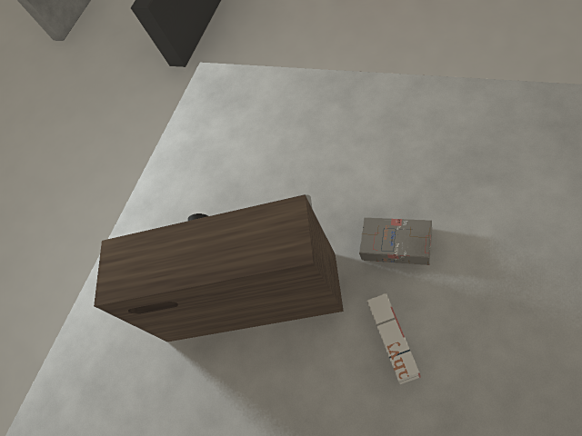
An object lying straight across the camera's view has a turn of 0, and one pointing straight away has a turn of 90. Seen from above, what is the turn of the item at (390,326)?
~74 degrees

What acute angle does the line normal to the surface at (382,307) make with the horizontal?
~90 degrees

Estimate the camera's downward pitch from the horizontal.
~58 degrees

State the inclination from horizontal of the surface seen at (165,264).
~0 degrees

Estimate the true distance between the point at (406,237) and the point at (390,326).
~9 cm

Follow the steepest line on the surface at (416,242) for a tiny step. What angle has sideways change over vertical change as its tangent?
~90 degrees

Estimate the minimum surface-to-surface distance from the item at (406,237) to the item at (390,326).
~4 cm

